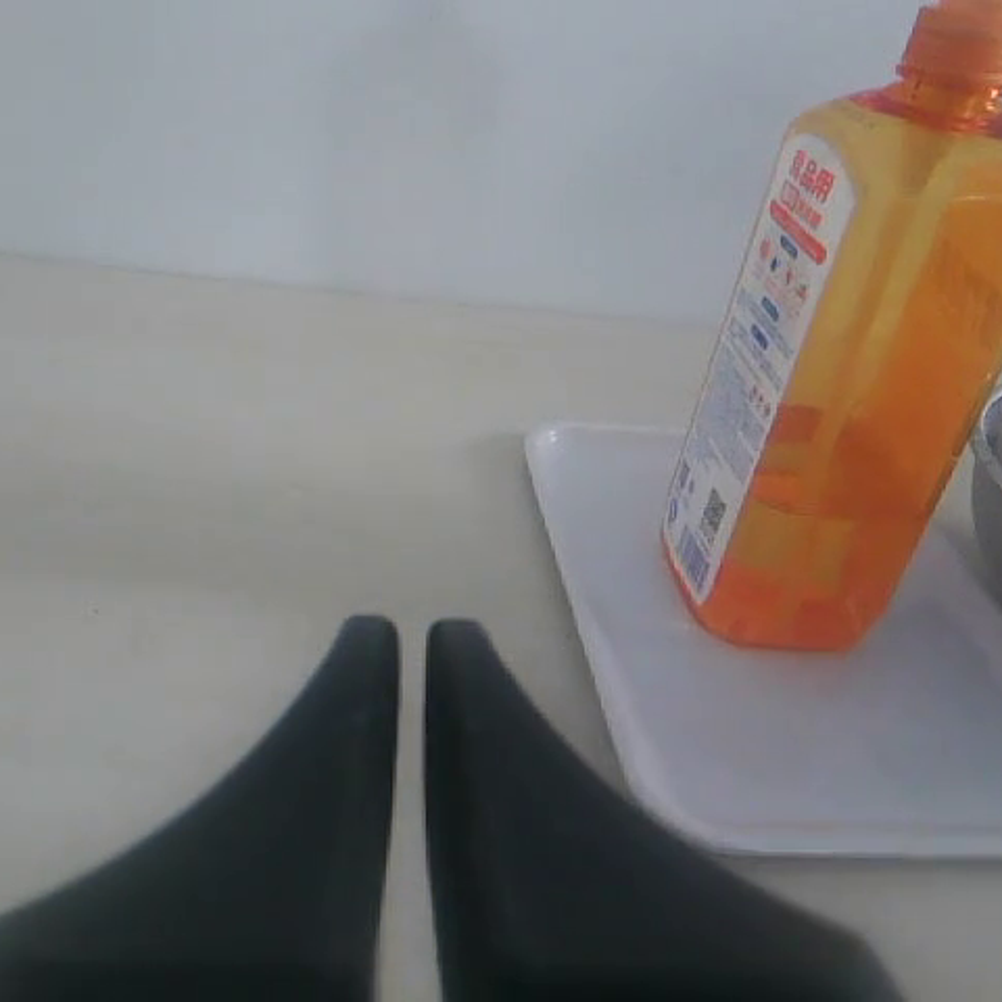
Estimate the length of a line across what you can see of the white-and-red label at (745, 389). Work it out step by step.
Actual size ≈ 17.7 cm
Opposite edges: (681, 578), (828, 147)
Apparent size = √((828 - 681)² + (578 - 147)²) = 455 px
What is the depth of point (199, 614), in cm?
39.2
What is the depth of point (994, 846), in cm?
34.1
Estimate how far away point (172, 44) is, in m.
0.59
